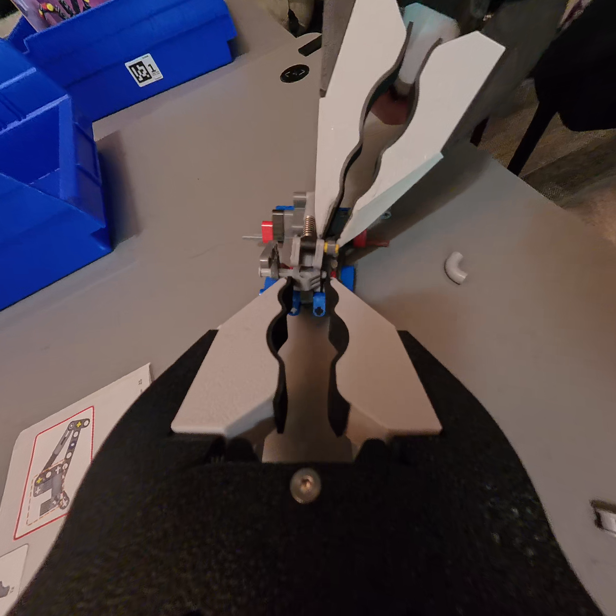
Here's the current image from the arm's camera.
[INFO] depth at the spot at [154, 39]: 36.4 cm
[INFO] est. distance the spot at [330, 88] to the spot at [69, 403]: 25.5 cm
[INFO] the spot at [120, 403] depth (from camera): 17.3 cm
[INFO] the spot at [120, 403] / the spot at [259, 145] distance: 25.7 cm
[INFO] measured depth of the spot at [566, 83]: 18.4 cm
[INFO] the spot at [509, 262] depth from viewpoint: 16.0 cm
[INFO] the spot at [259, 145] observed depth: 26.1 cm
